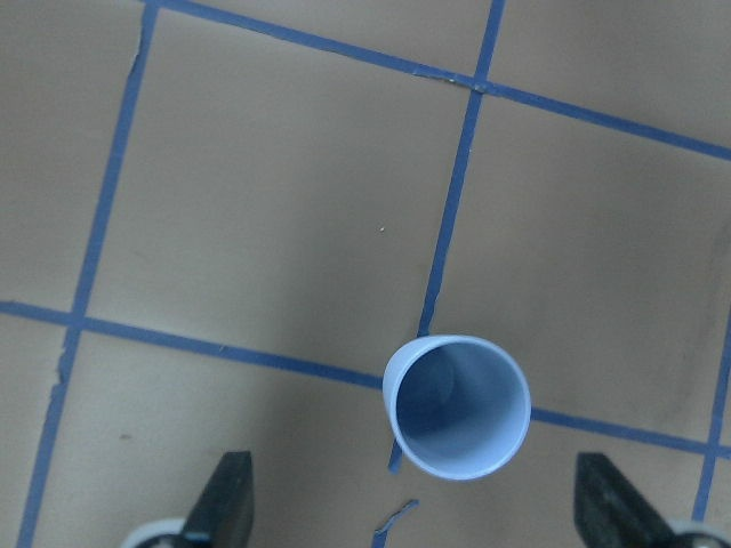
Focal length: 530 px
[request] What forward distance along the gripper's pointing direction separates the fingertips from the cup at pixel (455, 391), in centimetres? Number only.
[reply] 22.7
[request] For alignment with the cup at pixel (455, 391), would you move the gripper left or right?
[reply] right
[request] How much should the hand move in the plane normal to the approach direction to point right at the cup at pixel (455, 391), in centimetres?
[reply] 5.0 to the right, then 5.3 down
